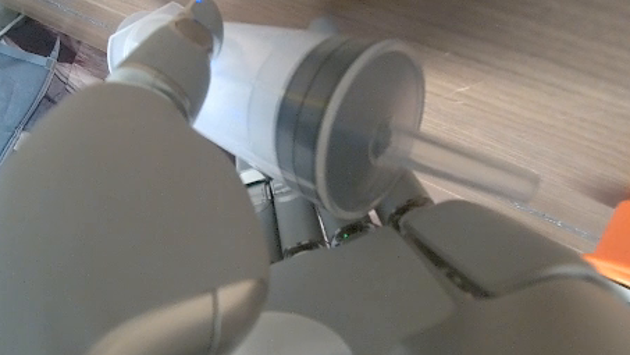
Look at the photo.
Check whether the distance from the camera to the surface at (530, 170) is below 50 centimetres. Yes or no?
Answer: Yes
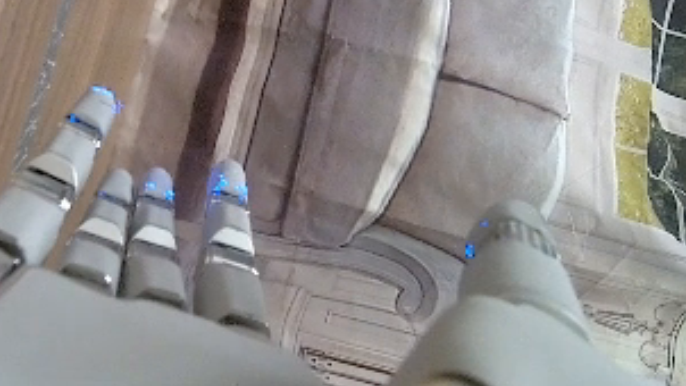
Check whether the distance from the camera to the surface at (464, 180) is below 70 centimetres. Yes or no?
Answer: Yes
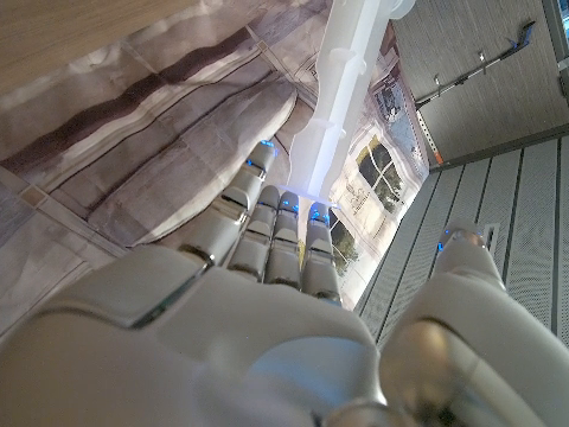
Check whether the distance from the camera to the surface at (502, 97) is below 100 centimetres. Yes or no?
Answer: No
